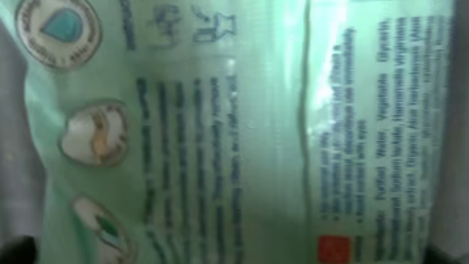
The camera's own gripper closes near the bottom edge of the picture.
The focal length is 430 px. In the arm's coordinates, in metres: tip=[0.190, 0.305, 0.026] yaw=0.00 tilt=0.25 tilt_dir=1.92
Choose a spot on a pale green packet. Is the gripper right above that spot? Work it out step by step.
Pale green packet: pixel (217, 242)
Going straight down, the gripper lands at: (211, 245)
Offset right in the picture ≈ 0.004 m
Offset up in the picture ≈ 0.018 m
Picture right, in the arm's axes = (cos(yaw), sin(yaw)) = (cos(0.00), sin(0.00)) = (1.000, 0.000)
Picture up, in the arm's axes = (-sin(yaw), cos(yaw)) = (0.000, 1.000)
Move = offset right × picture right + offset up × picture up = 0.004 × (1.000, 0.000) + 0.018 × (0.000, 1.000) = (0.004, 0.018) m
Target = tip + move = (0.190, 0.305) + (0.004, 0.018) = (0.194, 0.323) m
Length of the move = √(0.004² + 0.018²) = 0.018 m
Lined up (within 0.02 m)? 0.018 < 0.02, so yes
